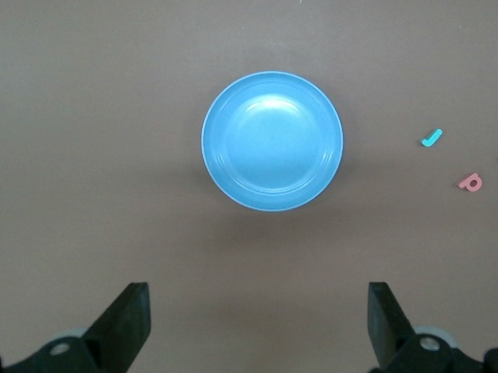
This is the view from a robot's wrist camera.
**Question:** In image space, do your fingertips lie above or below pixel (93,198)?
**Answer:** below

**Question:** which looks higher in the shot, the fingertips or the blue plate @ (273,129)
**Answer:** the blue plate @ (273,129)

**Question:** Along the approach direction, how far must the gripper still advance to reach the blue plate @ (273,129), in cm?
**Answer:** roughly 37.8 cm

